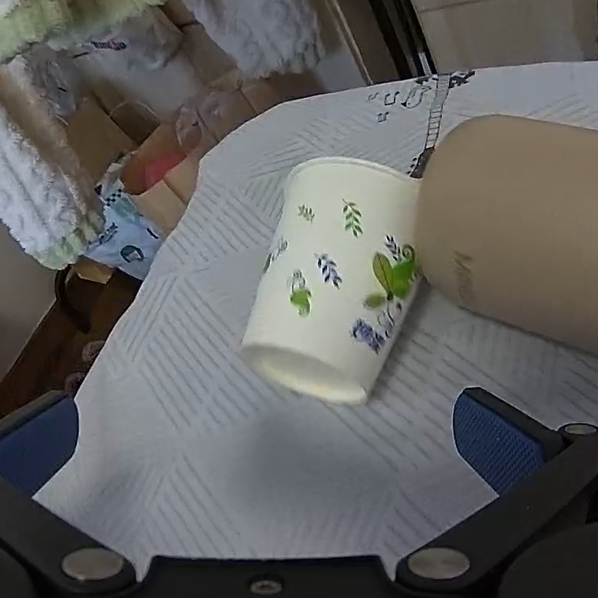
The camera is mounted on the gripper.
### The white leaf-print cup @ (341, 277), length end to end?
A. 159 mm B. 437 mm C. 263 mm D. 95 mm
D

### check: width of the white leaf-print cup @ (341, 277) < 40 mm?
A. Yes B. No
B

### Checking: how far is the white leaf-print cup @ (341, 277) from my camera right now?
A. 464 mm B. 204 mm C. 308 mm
B

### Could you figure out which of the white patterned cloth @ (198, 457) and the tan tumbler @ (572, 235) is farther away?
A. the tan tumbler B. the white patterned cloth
B

